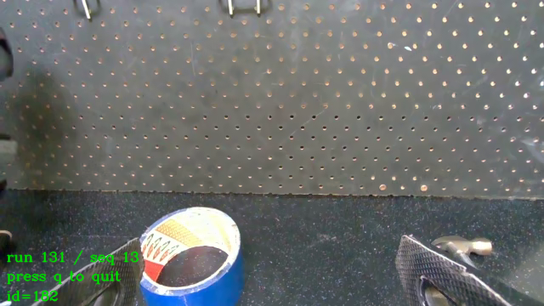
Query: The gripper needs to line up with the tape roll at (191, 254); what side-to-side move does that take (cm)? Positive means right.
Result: -8.3
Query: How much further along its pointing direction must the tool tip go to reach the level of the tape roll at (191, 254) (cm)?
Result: 12.7
